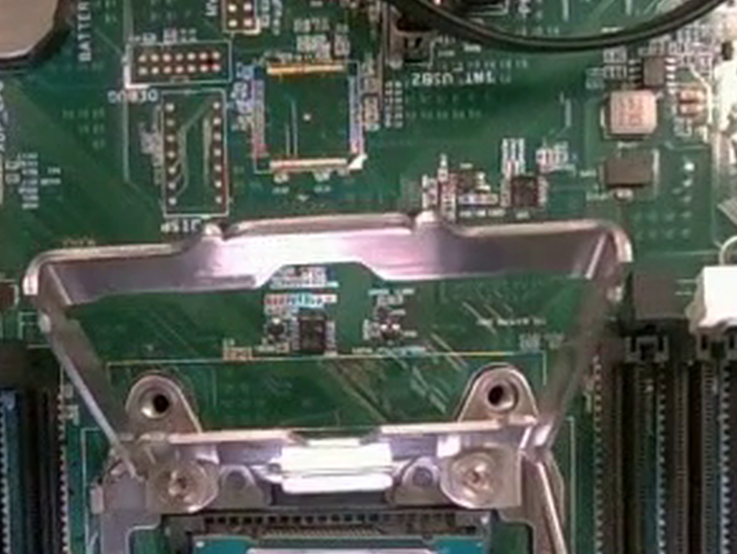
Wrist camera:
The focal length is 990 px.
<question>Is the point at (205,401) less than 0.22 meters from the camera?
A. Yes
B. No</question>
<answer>A</answer>
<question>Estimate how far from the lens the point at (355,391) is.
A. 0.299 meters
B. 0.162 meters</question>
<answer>B</answer>
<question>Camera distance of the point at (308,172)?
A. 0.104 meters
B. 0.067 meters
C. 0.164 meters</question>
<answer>C</answer>
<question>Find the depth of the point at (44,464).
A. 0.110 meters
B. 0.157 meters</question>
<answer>B</answer>
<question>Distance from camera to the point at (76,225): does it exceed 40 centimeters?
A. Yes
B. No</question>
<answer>B</answer>
